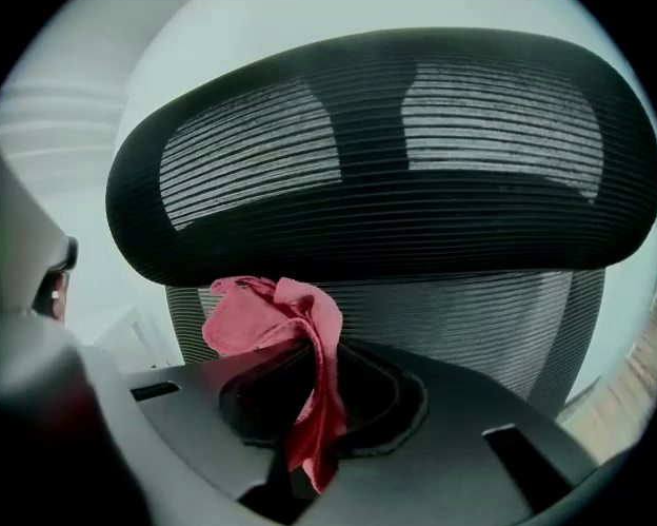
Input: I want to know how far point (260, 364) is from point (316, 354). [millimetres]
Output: 43 millimetres.
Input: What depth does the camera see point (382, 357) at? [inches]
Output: 2.8 inches.
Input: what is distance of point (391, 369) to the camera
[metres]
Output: 0.061 metres.
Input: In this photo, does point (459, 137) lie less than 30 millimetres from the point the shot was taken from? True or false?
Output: False.
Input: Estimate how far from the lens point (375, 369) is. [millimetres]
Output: 66 millimetres.
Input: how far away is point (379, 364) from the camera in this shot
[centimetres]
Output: 6.8 centimetres.
